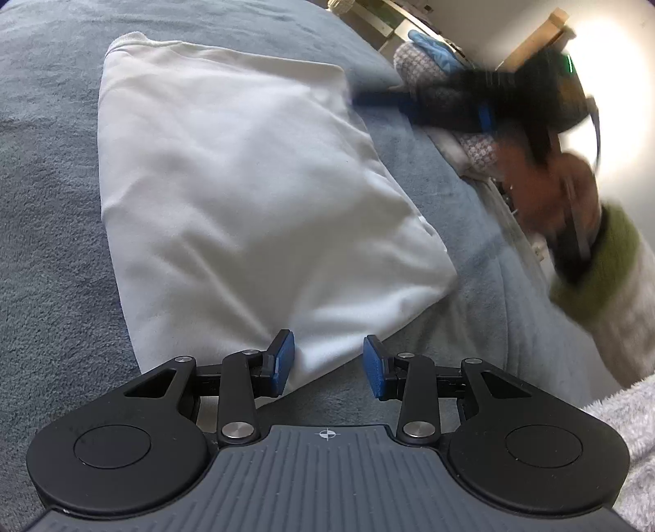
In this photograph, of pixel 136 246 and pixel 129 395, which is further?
pixel 136 246

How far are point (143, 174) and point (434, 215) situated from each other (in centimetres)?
28.9

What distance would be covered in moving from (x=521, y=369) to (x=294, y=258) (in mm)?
324

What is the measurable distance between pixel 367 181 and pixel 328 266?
3.32 inches

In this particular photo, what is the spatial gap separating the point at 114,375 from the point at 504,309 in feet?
1.238

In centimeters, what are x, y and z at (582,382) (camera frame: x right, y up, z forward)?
(56.7, -24.6, 47.6)

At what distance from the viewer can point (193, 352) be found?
113mm

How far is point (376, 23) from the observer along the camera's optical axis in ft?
3.624

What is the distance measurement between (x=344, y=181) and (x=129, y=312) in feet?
0.507

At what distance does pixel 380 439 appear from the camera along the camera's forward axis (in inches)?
2.37

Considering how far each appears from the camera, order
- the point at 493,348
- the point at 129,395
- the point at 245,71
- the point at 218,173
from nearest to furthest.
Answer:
1. the point at 129,395
2. the point at 218,173
3. the point at 245,71
4. the point at 493,348

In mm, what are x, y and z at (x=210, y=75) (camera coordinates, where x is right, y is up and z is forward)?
(-91, 150, 184)

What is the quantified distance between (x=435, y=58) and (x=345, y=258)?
464mm

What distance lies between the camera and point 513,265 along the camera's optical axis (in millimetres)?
415

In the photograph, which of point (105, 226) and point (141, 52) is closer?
point (105, 226)

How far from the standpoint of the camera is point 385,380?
0.101 meters

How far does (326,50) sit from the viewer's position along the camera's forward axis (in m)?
0.445

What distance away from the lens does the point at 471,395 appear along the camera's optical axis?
0.076 meters

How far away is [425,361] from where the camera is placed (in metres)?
0.098

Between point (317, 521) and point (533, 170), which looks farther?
point (533, 170)

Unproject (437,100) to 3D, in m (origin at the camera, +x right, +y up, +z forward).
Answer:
(0.080, 0.128, 0.192)

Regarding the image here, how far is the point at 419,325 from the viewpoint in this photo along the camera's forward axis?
9.00 inches

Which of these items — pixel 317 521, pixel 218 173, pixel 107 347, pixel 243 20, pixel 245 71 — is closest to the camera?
pixel 317 521
